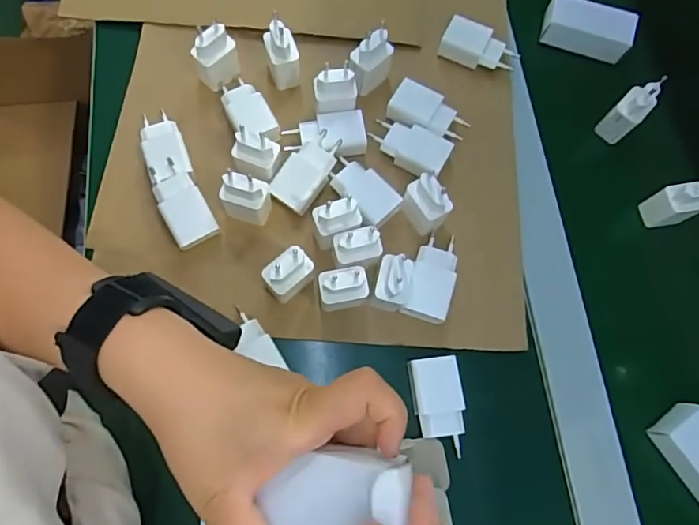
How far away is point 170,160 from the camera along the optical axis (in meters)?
0.467

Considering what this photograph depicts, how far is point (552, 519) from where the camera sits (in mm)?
442

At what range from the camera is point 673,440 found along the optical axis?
17.83 inches

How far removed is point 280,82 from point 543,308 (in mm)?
332

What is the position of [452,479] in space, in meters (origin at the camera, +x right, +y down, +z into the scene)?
(0.081, 0.170, 0.427)

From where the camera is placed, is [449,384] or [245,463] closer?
[245,463]

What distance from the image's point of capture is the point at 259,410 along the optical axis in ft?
0.765

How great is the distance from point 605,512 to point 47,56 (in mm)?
969

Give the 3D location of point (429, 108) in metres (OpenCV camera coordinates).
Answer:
(0.077, -0.150, 0.503)

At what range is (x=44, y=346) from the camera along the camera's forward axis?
0.889 feet

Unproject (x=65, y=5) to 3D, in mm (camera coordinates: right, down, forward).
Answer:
(-633, -574, 1110)

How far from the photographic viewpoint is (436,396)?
0.436m

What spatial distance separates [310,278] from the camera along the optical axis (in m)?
0.477

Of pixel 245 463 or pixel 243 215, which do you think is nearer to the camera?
pixel 245 463

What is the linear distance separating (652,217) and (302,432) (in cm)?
44.7

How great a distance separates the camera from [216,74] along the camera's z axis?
0.516 m

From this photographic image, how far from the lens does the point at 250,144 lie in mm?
441

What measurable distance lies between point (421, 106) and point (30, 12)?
107.9 cm

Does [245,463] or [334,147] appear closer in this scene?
[245,463]

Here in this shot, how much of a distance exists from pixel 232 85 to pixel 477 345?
34.4cm

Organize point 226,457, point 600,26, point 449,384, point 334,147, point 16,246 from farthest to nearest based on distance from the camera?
1. point 600,26
2. point 334,147
3. point 449,384
4. point 16,246
5. point 226,457

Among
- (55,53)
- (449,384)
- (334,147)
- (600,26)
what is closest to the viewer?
(449,384)

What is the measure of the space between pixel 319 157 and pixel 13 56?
2.215 ft
